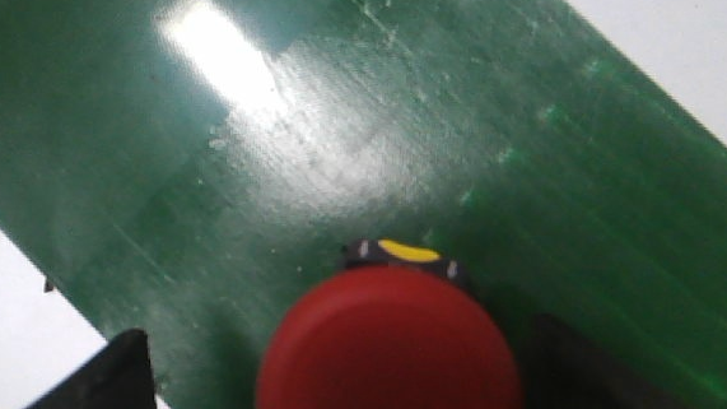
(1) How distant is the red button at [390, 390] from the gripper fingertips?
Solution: 1.0 centimeters.
